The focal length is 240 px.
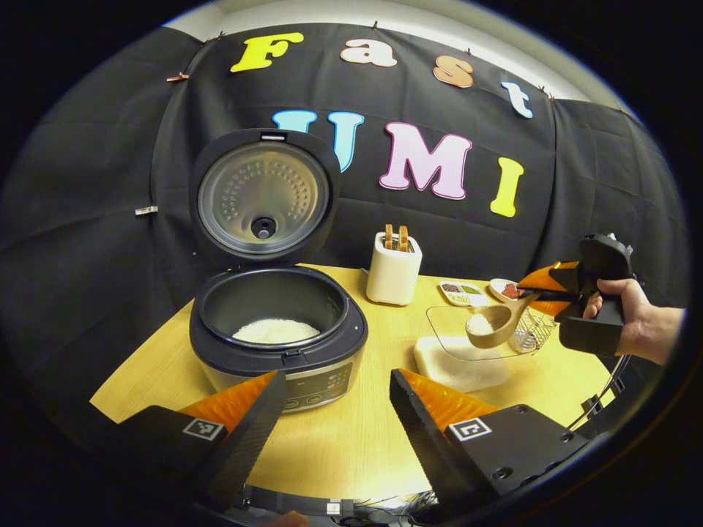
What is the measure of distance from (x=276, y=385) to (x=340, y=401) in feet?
0.794

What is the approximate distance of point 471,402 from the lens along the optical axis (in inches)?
3.45

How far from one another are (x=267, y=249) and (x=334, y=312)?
16.5cm

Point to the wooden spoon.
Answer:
(496,323)

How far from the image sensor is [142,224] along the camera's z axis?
23.87 inches

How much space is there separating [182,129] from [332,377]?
1.068 meters

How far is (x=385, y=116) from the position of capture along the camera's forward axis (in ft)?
2.273

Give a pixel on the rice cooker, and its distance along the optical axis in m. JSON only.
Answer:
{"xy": [277, 344], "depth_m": 0.221}

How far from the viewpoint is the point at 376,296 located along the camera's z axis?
0.607m

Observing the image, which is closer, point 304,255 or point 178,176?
point 304,255

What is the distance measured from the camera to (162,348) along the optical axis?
0.313 m

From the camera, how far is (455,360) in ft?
1.221

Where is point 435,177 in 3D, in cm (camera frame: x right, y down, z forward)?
(31.2, -36.0, 77.4)

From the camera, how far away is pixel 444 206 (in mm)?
804

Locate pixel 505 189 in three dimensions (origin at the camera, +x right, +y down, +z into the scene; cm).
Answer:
(65.4, -35.4, 78.8)

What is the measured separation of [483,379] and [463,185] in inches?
29.82

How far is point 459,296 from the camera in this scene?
674 mm

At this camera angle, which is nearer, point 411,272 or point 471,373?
point 471,373

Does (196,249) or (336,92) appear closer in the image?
(336,92)
